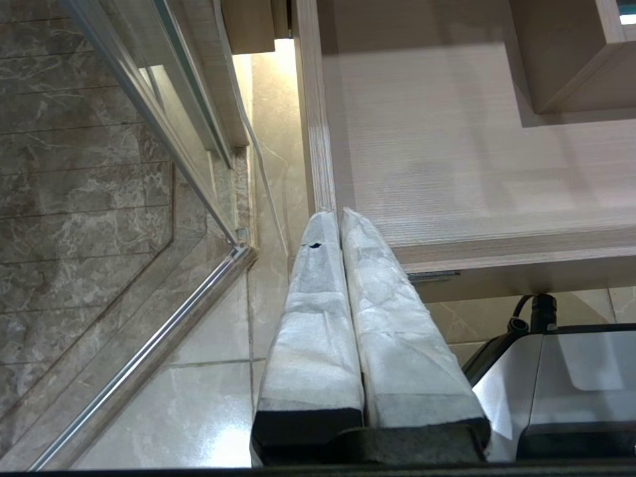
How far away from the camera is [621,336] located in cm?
44.5

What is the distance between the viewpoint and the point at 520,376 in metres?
0.429

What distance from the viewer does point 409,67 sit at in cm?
50.3

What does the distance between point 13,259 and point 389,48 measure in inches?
24.44

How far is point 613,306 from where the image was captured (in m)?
0.698

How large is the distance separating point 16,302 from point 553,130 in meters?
0.757

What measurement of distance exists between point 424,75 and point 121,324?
531mm

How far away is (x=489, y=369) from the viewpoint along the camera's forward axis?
1.415 ft

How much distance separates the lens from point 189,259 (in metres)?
0.649

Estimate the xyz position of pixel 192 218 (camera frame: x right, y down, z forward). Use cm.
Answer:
(-20.4, -3.1, 68.6)

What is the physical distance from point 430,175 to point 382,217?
0.241 ft

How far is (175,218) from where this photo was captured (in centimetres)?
68.2

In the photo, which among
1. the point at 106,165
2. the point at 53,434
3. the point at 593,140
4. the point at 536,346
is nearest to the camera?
the point at 536,346

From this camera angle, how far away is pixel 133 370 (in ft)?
1.939

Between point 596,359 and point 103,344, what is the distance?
0.614 meters

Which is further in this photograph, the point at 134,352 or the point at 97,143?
the point at 97,143

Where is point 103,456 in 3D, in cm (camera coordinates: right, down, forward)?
(-30.5, 30.8, 58.9)

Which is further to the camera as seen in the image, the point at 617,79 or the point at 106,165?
the point at 106,165

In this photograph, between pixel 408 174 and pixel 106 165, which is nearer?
pixel 408 174

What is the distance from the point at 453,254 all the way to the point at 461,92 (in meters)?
0.318

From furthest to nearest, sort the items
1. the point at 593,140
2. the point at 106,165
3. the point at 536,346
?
1. the point at 106,165
2. the point at 593,140
3. the point at 536,346

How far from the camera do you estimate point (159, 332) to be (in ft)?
1.995

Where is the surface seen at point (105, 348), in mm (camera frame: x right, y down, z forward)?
(-308, 159, 604)
